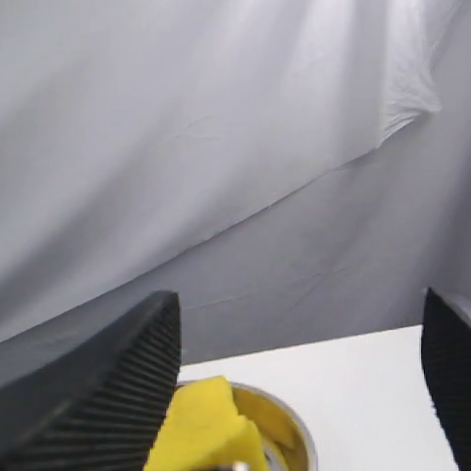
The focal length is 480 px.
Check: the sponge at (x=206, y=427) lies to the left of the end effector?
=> yes
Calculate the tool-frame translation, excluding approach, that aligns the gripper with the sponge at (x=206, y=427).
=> 3.0 inches left, then 9.0 inches down
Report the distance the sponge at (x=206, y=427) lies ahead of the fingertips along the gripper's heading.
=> 8.2 inches
